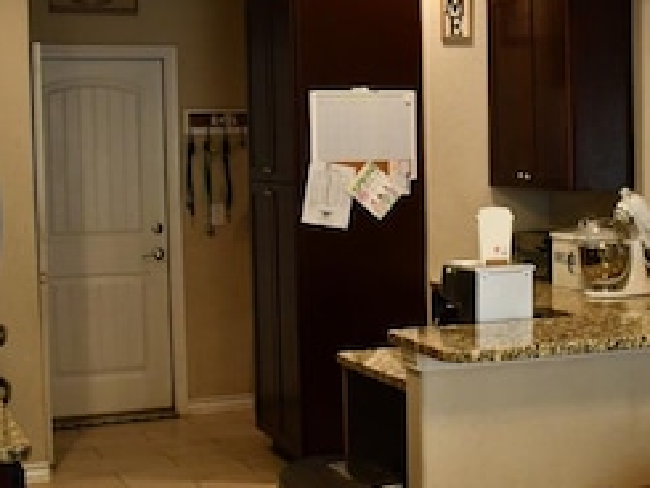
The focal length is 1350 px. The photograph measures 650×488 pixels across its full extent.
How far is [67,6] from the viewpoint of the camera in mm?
7243

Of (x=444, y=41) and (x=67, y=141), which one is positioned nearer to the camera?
(x=444, y=41)

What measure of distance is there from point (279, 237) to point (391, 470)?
2534 mm

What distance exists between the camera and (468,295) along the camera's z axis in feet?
12.5

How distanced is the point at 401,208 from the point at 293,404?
1015mm

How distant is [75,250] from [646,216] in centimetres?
368

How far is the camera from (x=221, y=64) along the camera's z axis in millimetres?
7499

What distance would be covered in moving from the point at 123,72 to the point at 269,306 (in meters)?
1.74

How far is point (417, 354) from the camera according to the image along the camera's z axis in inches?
134

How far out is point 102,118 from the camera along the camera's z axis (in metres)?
7.35

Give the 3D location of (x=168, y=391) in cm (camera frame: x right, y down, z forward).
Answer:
(-85, 81, 756)

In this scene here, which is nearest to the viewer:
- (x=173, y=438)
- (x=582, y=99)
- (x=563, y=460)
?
(x=563, y=460)

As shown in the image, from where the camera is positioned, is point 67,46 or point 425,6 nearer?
point 425,6

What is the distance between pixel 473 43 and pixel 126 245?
7.85ft

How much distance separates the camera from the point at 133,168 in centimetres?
741

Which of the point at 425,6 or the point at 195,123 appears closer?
the point at 425,6

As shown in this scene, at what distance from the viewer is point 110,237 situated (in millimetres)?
7392

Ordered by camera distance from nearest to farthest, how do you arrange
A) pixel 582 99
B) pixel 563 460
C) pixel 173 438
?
pixel 563 460 → pixel 582 99 → pixel 173 438

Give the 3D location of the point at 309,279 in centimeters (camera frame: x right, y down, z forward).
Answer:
(-7, 16, 593)

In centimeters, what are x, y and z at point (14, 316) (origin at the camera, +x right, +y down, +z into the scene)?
(-135, 32, 608)

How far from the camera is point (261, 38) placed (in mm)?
6328

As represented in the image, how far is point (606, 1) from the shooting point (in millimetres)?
5367

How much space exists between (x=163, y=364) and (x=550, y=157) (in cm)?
287
